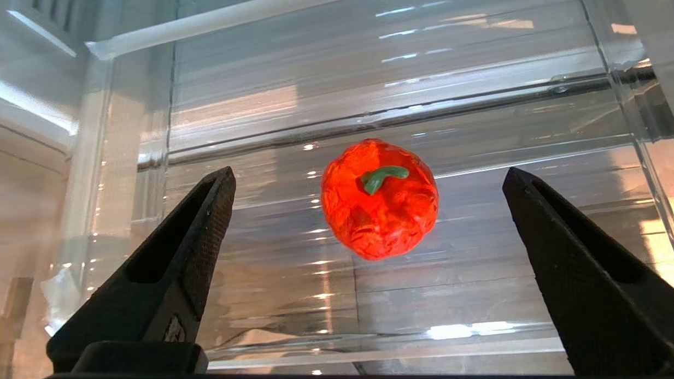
Q: From the camera's point of view, which is nearer: the surface at (89, 71) or the surface at (395, 225)?
A: The surface at (395, 225) is in front.
Q: From the camera's point of view, which is nearer: the surface at (100, 84) or the surface at (424, 228)?
A: The surface at (424, 228) is in front.
Q: From the camera's point of view, which is nearer: the surface at (83, 99) or the surface at (407, 240)?
A: The surface at (407, 240) is in front.
Q: Report the depth value at the surface at (568, 31).
A: Roughly 279 mm.
Q: Compute the norm of the vector from the surface at (568, 31) to the surface at (395, 225).
A: 228 mm or so.
